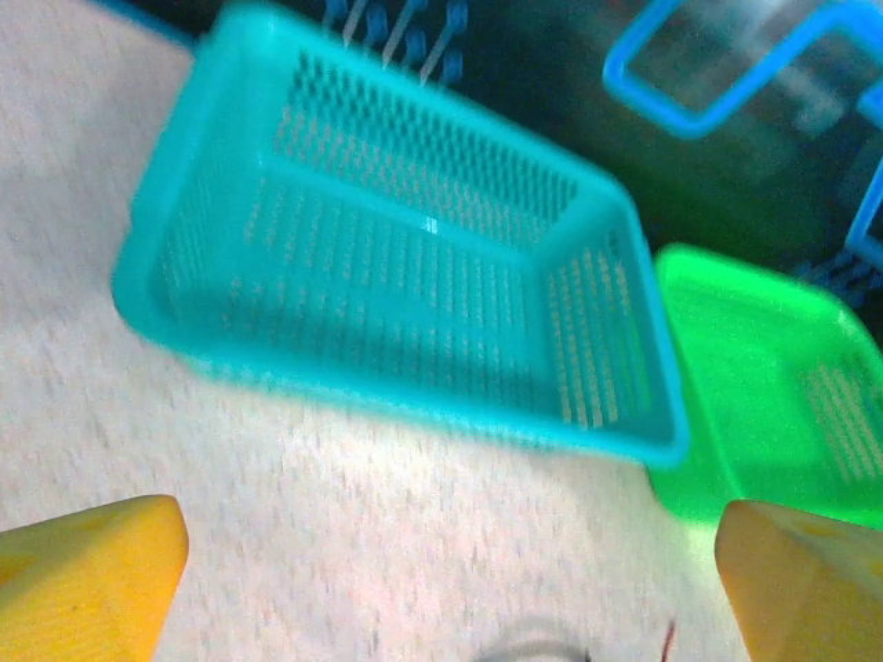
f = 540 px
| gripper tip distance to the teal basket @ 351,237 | 0.36 m |
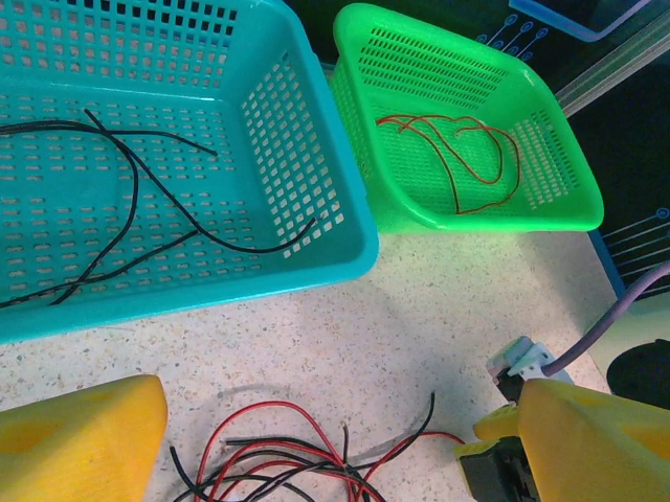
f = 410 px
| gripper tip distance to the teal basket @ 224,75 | 0.37 m |
